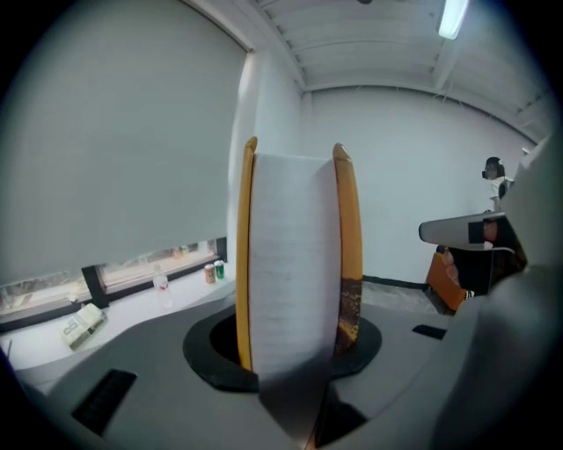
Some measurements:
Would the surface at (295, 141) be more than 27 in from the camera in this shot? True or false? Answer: true
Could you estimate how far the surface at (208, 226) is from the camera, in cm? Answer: 86.9 cm
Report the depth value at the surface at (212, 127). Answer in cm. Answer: 75.0 cm
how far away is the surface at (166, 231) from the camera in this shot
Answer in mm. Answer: 606 mm
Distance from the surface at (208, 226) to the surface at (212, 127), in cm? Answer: 71.7 cm
